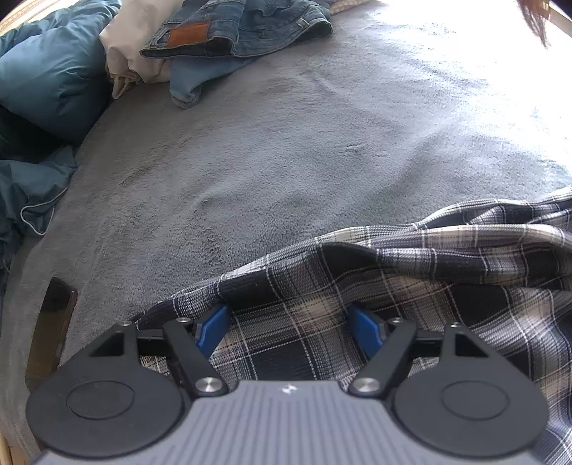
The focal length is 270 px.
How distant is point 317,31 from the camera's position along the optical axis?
0.997 ft

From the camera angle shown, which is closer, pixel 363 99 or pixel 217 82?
pixel 363 99

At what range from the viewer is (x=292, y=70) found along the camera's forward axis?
0.282 m

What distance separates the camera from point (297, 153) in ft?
0.708

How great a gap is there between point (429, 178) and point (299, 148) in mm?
110

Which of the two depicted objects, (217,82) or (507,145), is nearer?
(507,145)

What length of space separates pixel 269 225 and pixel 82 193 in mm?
311

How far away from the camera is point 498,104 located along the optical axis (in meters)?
0.186

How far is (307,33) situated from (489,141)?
0.984 ft

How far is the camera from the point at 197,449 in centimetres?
3.8

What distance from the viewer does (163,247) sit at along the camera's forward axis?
20.9 cm

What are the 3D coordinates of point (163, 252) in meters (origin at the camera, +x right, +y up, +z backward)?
(-0.105, -0.009, -0.206)

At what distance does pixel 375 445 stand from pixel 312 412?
1.6 centimetres

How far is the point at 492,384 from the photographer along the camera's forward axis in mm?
47

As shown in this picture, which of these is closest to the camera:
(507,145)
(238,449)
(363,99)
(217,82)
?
(238,449)

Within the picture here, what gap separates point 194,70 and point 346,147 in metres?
0.255

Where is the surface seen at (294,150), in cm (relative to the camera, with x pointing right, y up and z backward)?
(0.5, 7.8, -21.8)

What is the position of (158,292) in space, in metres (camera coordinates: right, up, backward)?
(-0.103, -0.040, -0.191)

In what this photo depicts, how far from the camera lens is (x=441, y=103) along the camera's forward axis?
203 mm

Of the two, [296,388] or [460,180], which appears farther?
[460,180]

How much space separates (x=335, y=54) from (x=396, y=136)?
7.01 inches

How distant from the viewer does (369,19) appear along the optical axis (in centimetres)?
31.4

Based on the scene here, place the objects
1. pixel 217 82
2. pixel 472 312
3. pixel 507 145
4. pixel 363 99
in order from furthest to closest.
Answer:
pixel 217 82, pixel 363 99, pixel 507 145, pixel 472 312
